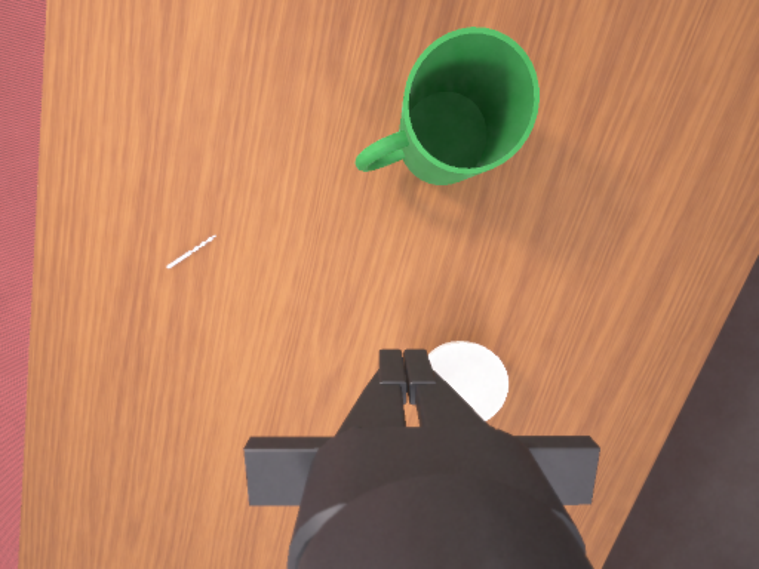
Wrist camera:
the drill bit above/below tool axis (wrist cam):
2.8 centimetres up
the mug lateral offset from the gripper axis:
5.7 centimetres right
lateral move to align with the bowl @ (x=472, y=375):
7.8 centimetres right
